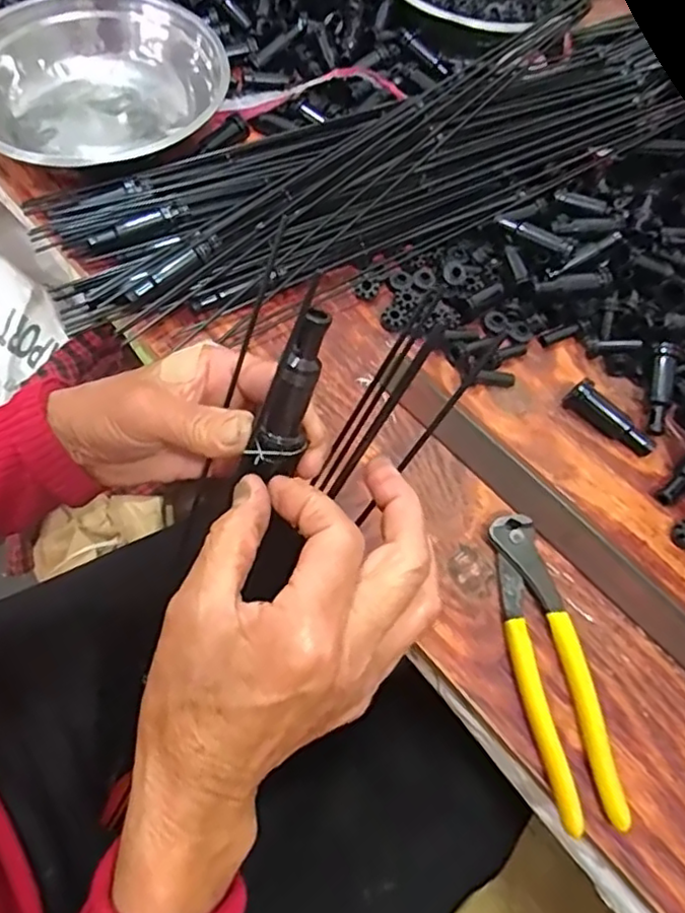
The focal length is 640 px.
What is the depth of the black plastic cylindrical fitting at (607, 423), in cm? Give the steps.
Edge pixels: (574, 385), (648, 455)
Real span across the line of sight ≈ 7.2 cm
Span in pixels = sqrt((648 - 574)^2 + (455 - 385)^2) = 102 px
Depth = focal length * real span / span in pixels = 640 * 7.2 / 102 = 45.2 cm
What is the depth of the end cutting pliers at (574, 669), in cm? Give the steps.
Edge pixels: (497, 516), (625, 832)
Real span across the line of sight ≈ 19.7 cm
Span in pixels = sqrt((625 - 497)^2 + (832 - 516)^2) = 341 px
Depth = focal length * real span / span in pixels = 640 * 19.7 / 341 = 37.0 cm
